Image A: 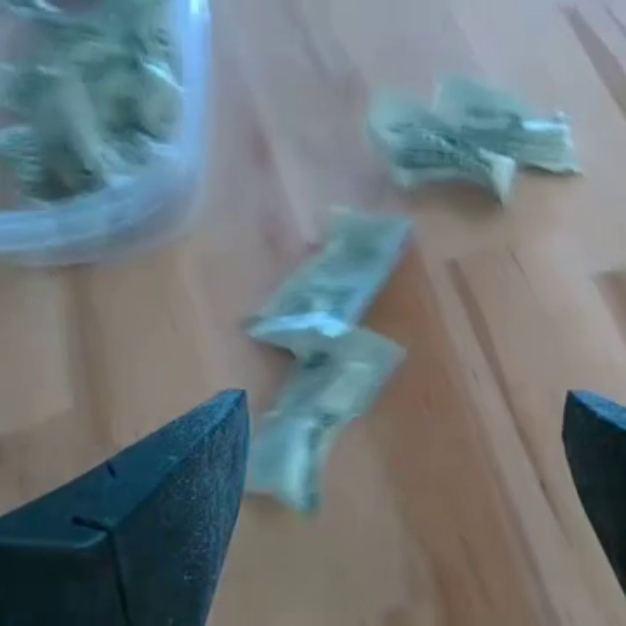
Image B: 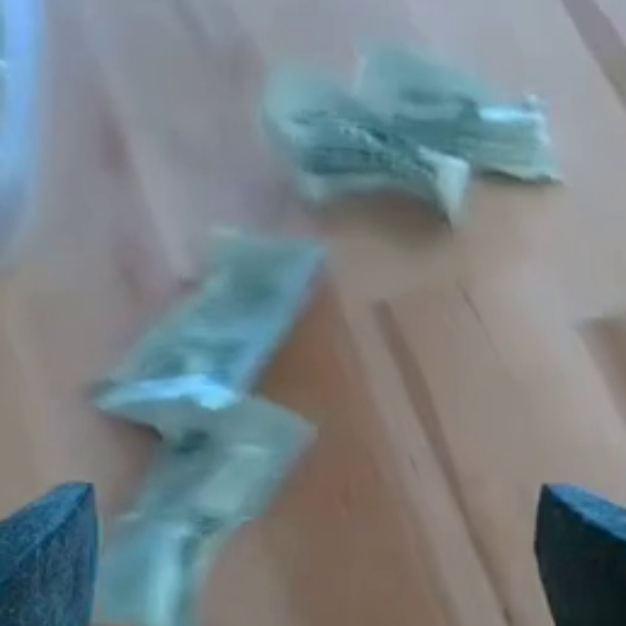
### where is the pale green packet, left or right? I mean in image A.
Right

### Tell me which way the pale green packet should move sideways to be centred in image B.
Left

